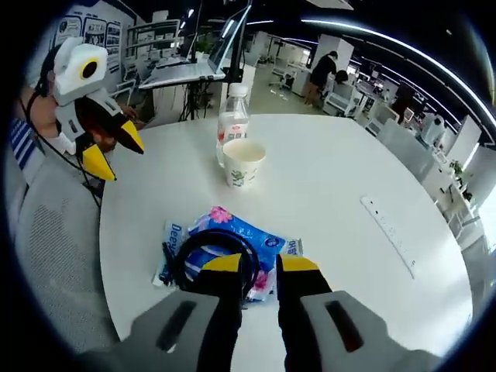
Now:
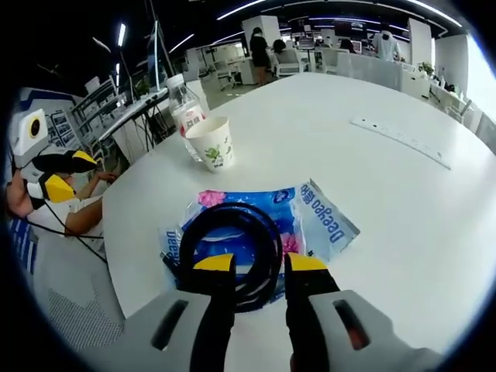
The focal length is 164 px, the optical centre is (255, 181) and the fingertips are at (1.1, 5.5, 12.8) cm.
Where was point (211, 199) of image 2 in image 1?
[220, 215]
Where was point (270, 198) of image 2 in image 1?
[264, 238]
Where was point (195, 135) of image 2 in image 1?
[232, 155]
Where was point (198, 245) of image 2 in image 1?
[195, 250]
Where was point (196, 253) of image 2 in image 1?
[190, 256]
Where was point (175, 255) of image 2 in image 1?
[172, 246]
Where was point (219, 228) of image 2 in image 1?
[217, 245]
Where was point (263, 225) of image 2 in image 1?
[250, 259]
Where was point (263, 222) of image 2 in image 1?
[251, 257]
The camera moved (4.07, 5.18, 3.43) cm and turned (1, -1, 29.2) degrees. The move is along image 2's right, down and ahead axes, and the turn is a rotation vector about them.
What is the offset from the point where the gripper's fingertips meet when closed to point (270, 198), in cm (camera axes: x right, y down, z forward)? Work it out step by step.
In image 1: (264, 238)
Lens distortion: too large to triangulate
Estimated depth ≈ 19.7 cm
Right of the camera = (x - centre x) * depth / focal length = (270 - 255) * 19.7 / 164 = 1.8 cm
Down from the camera = (y - centre y) * depth / focal length = (198 - 181) * 19.7 / 164 = 2.0 cm
Offset = (right, down, depth) - fingertips = (1.8, 2.0, 19.7) - (1.1, 5.5, 12.8) = (0.7, -3.5, 6.9) cm
Would closing now pinch that exact spot? no
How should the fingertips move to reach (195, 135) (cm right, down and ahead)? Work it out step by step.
In image 1: (232, 155)
Lens distortion: too large to triangulate
Estimated depth ≈ 25.5 cm
Right of the camera ≈ -10.1 cm
Down from the camera ≈ -7.8 cm
Offset = (right, down, depth) - fingertips = (-10.1, -7.8, 25.5) - (1.1, 5.5, 12.8) = (-11.2, -13.3, 12.7) cm
Would closing now pinch that exact spot? no
